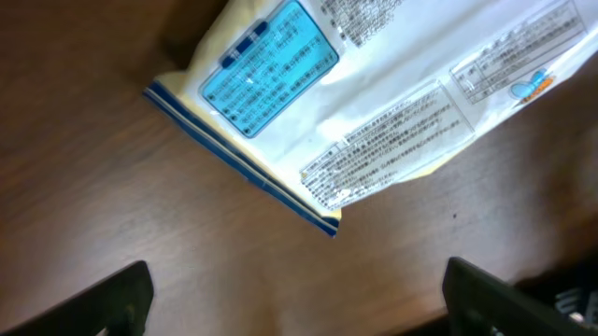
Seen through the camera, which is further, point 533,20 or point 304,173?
point 304,173

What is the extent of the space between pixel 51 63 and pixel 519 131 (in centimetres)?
29.3

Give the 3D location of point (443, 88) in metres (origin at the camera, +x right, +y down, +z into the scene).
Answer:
(0.062, -0.035, 0.130)

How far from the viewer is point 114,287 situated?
0.251 ft

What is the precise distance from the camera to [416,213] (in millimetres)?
245

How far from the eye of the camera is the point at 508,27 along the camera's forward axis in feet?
0.37

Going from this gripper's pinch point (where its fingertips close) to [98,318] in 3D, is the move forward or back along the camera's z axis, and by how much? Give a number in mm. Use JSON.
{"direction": "back", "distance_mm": 24}

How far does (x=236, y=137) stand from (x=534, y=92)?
0.438 feet

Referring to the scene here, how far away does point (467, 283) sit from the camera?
3.24 inches

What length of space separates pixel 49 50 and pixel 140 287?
0.13m

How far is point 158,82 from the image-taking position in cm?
14.3

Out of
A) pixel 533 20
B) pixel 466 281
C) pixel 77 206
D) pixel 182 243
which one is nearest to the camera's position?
pixel 466 281

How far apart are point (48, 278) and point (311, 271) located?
196 millimetres

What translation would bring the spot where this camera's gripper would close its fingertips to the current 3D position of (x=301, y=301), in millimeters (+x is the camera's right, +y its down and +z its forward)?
(2, 89, 184)

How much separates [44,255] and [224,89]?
0.18 m

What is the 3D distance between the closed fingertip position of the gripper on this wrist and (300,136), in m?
0.07

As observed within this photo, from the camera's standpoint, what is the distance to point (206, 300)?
256mm

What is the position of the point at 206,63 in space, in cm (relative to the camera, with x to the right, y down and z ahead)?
(-4.1, -4.7, 13.5)

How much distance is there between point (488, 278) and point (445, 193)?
0.579ft

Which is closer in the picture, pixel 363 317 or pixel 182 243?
pixel 182 243

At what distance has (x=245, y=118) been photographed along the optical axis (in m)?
0.15

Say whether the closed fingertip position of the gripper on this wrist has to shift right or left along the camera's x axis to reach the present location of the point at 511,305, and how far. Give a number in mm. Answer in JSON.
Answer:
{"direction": "right", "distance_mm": 48}

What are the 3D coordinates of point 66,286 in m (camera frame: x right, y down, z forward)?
(-0.172, 0.087, 0.222)

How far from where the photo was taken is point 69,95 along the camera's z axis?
0.16m

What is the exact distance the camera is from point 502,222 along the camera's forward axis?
27.0 cm

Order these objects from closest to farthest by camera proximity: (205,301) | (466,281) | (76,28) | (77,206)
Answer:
(466,281) < (76,28) < (77,206) < (205,301)

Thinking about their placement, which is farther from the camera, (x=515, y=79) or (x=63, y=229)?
(x=63, y=229)
